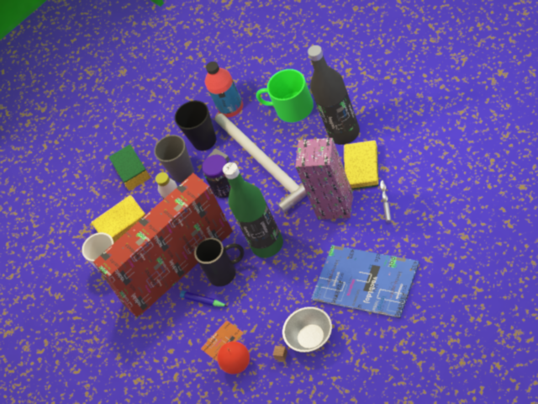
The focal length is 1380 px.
For this image, determine the depth of the bowl at (307, 329). Use m. -> 2.96 m.
For this image, determine the depth of the jar at (216, 175). Use m. -> 3.15 m.
For this image, determine the depth of the surface at (208, 401). Use m. -> 2.93 m.
For this image, determine the depth of the box at (162, 245). Use m. -> 3.02 m.
For this image, determine the depth of the surface at (339, 364). Use m. -> 2.90 m.
